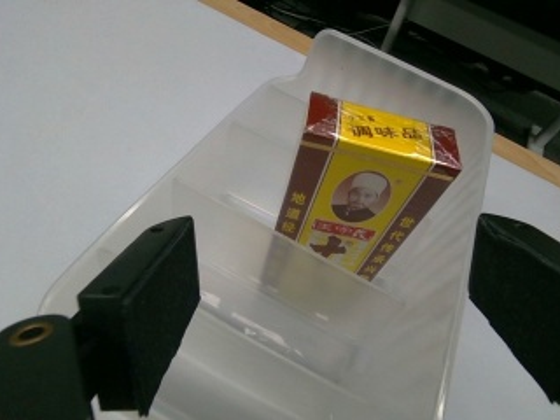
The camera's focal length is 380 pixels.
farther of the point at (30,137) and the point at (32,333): point at (30,137)
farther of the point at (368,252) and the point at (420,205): point at (368,252)
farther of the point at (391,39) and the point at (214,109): point at (391,39)
